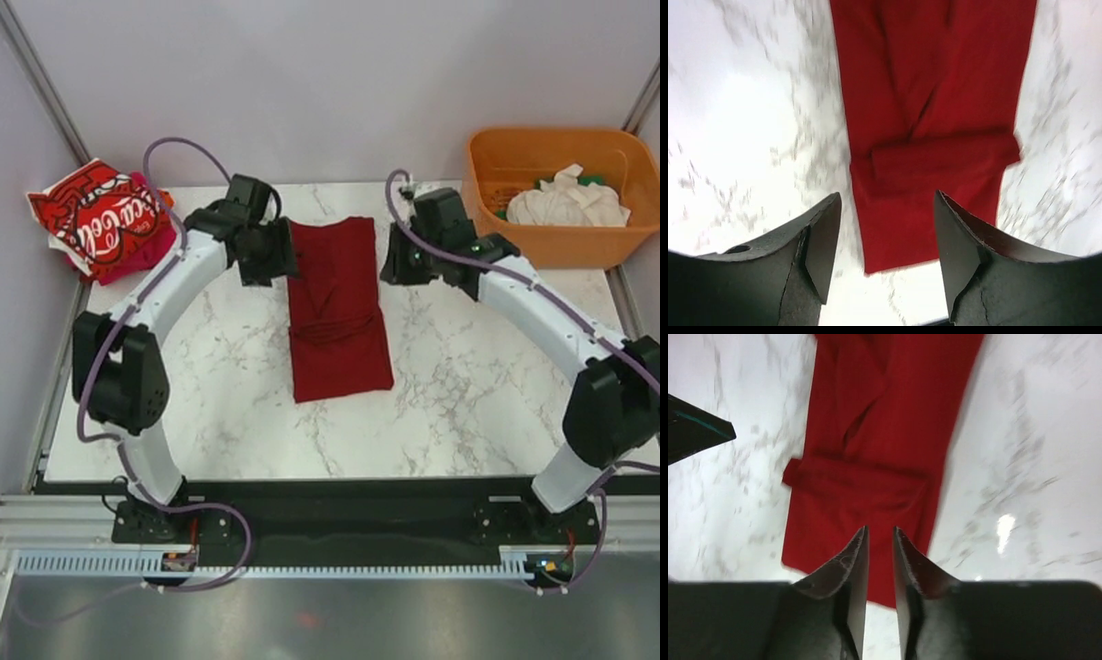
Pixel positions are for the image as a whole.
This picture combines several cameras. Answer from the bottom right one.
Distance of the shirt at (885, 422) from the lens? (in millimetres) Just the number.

292

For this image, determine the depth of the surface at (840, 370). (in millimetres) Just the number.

302

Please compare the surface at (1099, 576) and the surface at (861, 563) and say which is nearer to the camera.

surface at (861, 563)

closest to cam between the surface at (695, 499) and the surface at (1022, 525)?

surface at (1022, 525)

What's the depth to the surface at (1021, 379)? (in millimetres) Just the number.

262

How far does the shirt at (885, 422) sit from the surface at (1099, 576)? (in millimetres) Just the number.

266

